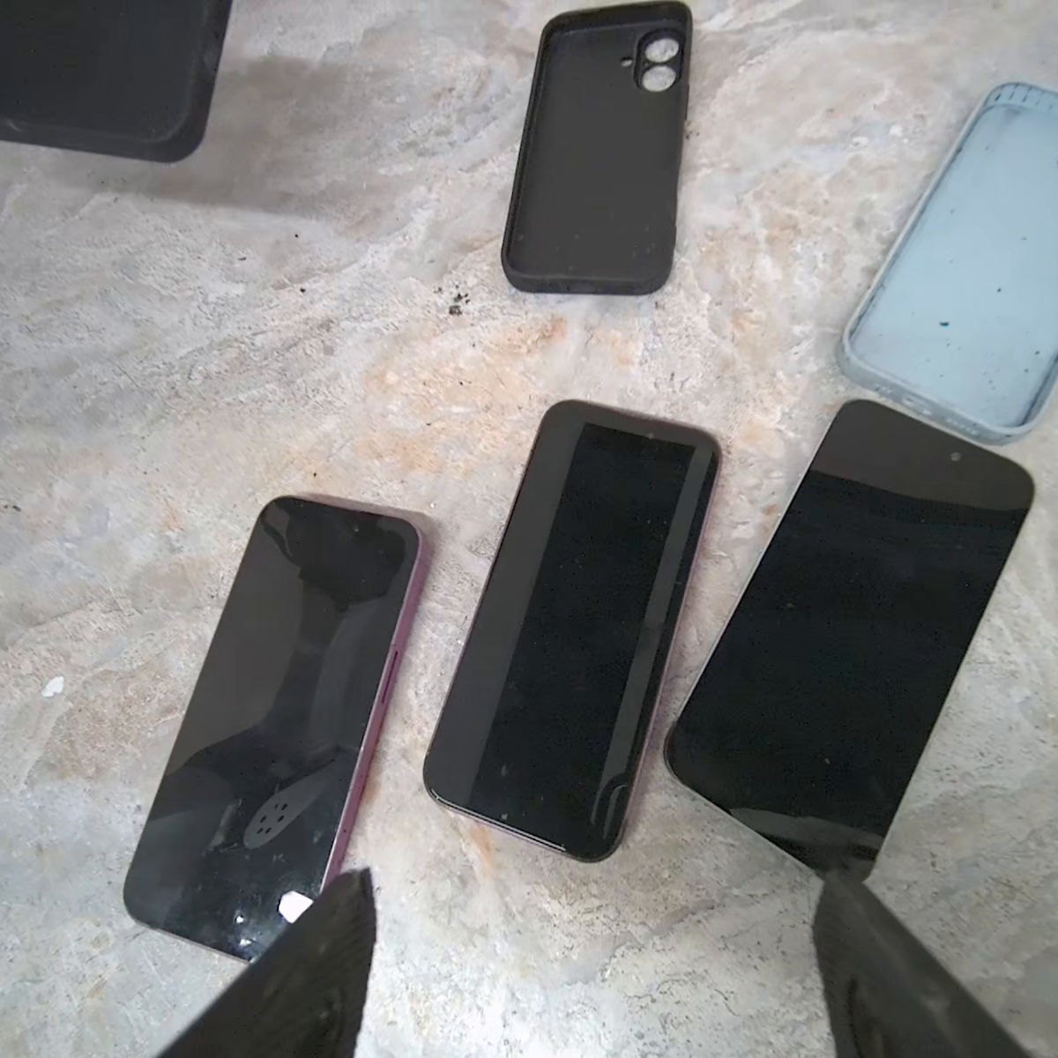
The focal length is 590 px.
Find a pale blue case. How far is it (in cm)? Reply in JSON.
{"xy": [969, 317], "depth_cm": 23.1}
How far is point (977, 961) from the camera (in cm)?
17.5
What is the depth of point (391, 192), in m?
0.286
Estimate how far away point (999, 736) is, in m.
0.190
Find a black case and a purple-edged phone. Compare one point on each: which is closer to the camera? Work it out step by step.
Black case: at (592, 211), depth ≈ 26.4 cm
Purple-edged phone: at (257, 799), depth ≈ 20.6 cm
Comparison: 20.6 < 26.4
Closer to the camera: purple-edged phone
